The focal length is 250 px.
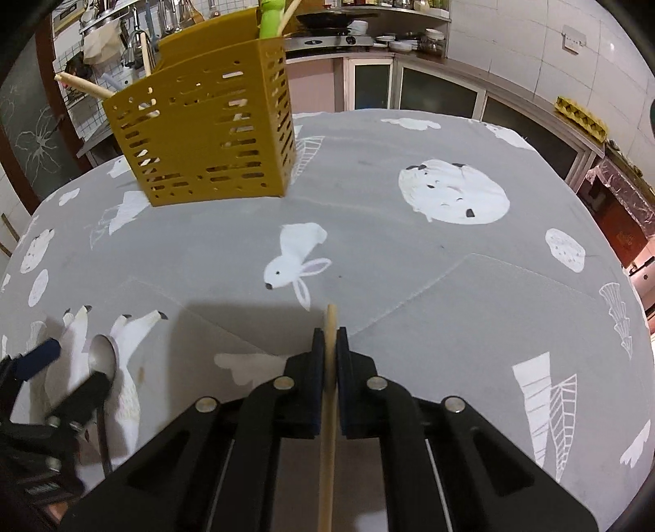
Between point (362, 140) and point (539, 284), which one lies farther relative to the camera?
point (362, 140)

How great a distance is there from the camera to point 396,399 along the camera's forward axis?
6.8cm

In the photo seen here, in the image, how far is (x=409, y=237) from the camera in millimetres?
169

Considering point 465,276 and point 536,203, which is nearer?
point 465,276

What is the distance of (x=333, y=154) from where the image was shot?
0.761 ft

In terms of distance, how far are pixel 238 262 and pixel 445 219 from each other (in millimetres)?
156

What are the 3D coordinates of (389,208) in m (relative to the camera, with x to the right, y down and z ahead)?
(0.046, -0.046, 0.186)

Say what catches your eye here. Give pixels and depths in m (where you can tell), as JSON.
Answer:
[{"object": "yellow caddy", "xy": [205, 135], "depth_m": 0.155}, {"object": "chopstick", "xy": [330, 327]}]

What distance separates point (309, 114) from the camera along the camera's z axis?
294mm

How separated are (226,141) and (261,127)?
0.031 metres

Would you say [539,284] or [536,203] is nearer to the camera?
[539,284]

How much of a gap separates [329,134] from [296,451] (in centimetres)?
28.9

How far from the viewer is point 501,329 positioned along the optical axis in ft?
0.413

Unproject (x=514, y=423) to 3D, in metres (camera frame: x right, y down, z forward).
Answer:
(0.104, 0.087, 0.091)

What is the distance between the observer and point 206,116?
5.57 inches

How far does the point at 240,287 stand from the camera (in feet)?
0.499

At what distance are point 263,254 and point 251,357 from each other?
7.0 centimetres

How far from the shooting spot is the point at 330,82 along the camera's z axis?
990mm
